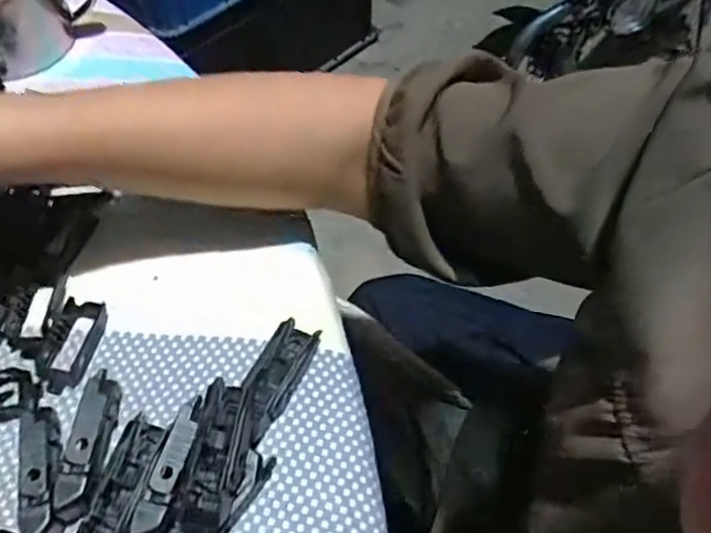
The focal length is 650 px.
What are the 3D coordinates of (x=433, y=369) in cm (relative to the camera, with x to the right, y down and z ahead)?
(6.9, 9.2, 57.9)

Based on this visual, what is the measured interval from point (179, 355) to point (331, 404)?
0.276ft

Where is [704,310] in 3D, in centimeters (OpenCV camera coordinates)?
(12.6, 1.6, 24.1)

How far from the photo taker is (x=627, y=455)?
272 mm

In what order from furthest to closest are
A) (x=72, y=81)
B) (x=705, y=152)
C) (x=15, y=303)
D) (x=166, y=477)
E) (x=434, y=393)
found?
1. (x=434, y=393)
2. (x=72, y=81)
3. (x=15, y=303)
4. (x=166, y=477)
5. (x=705, y=152)

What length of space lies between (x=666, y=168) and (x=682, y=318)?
5.6cm

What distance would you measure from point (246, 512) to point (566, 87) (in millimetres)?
240

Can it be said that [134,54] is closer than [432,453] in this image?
Yes

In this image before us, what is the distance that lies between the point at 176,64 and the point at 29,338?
0.235m

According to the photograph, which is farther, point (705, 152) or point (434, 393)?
point (434, 393)

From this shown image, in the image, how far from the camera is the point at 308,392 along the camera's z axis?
327mm

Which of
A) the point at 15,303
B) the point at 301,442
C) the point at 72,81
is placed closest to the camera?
the point at 301,442

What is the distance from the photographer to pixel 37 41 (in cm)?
45.2

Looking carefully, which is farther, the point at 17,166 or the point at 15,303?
the point at 15,303

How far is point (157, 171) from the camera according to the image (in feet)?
1.032

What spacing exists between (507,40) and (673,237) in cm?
99.7

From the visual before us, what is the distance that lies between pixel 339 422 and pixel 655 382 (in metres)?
0.143

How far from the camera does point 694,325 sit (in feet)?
0.798

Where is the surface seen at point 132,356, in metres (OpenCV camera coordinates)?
(-0.117, 0.047, 0.337)

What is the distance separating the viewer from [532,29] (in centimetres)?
109.4

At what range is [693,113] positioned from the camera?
0.230m

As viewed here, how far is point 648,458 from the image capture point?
0.268m

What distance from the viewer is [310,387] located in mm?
328
